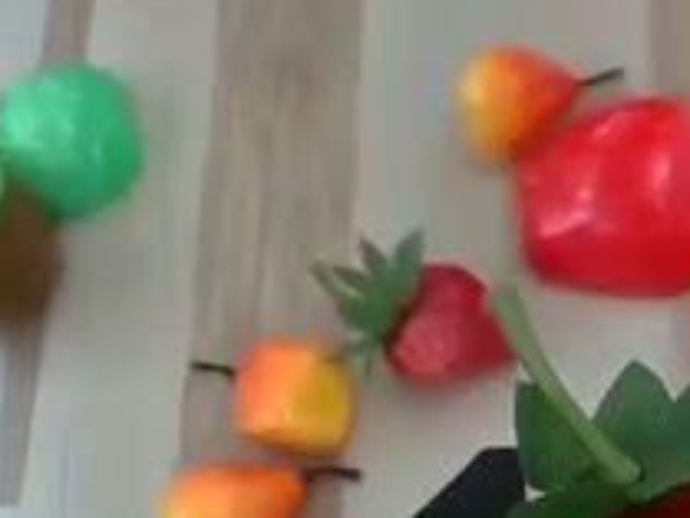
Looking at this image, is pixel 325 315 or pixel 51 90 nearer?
pixel 325 315

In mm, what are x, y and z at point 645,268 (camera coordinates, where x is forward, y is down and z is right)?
(267, 2, 77)

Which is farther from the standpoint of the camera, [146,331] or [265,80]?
[265,80]

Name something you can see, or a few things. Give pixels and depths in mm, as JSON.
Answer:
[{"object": "smaller strawberry", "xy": [430, 318], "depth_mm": 264}, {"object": "bright green ball", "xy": [57, 136], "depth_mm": 331}]

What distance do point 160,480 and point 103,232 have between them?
0.08 m

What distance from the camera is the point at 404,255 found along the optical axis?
26.8 cm

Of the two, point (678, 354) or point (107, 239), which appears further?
point (107, 239)

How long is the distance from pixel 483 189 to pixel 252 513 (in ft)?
0.36

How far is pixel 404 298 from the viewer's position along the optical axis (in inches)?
10.51

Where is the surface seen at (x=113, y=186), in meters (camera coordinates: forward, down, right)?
(0.338, -0.021, -0.065)

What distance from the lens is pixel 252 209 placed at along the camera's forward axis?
325 mm

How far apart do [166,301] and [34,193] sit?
49 mm

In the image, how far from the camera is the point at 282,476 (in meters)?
0.27

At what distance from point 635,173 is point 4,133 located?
0.18 m

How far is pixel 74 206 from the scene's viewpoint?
0.34 meters

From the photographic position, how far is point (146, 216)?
33.6 centimetres

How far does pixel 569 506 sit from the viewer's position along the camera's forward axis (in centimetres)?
9.0

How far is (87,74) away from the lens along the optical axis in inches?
13.46
